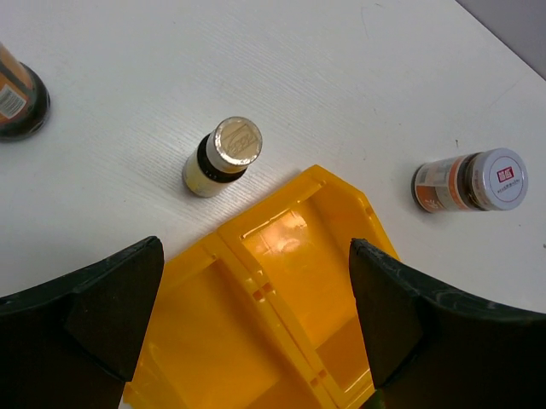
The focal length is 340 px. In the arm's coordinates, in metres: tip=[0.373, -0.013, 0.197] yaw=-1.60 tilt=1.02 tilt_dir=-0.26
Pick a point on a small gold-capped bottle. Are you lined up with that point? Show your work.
Small gold-capped bottle: pixel (223, 155)
Spot straight below the gripper: (203, 241)
Offset right in the image ≈ -0.008 m (measured in the arm's xy plane; from this camera angle, the point appears right of the landing spot)
Offset up in the image ≈ 0.048 m
Image right, in the arm's axes = (cos(yaw), sin(yaw)) = (cos(-1.60), sin(-1.60)) = (-0.029, -1.000)
Image up, in the arm's axes = (-sin(yaw), cos(yaw)) = (1.000, -0.029)
Move = offset right × image right + offset up × image up = -0.008 × (-0.029, -1.000) + 0.048 × (1.000, -0.029) = (0.048, 0.007) m
Goal = tip + move = (0.373, -0.013) + (0.048, 0.007) = (0.421, -0.006) m
Distance to move = √(0.048² + 0.007²) = 0.049 m
Lined up (within 0.02 m)? 0.049 ≥ 0.02, so no
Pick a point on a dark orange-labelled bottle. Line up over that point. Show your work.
Dark orange-labelled bottle: pixel (17, 97)
Spot straight below the gripper: (203, 241)
Offset right in the image ≈ -0.136 m
Offset up in the image ≈ 0.101 m
Image right, in the arm's axes = (cos(yaw), sin(yaw)) = (cos(-1.60), sin(-1.60)) = (-0.029, -1.000)
Image up, in the arm's axes = (-sin(yaw), cos(yaw)) = (1.000, -0.029)
Move = offset right × image right + offset up × image up = -0.136 × (-0.029, -1.000) + 0.101 × (1.000, -0.029) = (0.105, 0.133) m
Goal = tip + move = (0.373, -0.013) + (0.105, 0.133) = (0.478, 0.120) m
Distance to move = √(0.105² + 0.133²) = 0.169 m
Already lined up (within 0.02 m)? 0.169 ≥ 0.02, so no
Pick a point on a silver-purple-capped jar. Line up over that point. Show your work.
Silver-purple-capped jar: pixel (473, 181)
Spot straight below the gripper: (203, 241)
Offset right in the image ≈ 0.249 m
Offset up in the image ≈ 0.058 m
Image right, in the arm's axes = (cos(yaw), sin(yaw)) = (cos(-1.60), sin(-1.60)) = (-0.029, -1.000)
Image up, in the arm's axes = (-sin(yaw), cos(yaw)) = (1.000, -0.029)
Move = offset right × image right + offset up × image up = 0.249 × (-0.029, -1.000) + 0.058 × (1.000, -0.029) = (0.051, -0.251) m
Goal = tip + move = (0.373, -0.013) + (0.051, -0.251) = (0.424, -0.264) m
Distance to move = √(0.051² + (-0.251)²) = 0.256 m
Already lined up (within 0.02 m)? 0.256 ≥ 0.02, so no
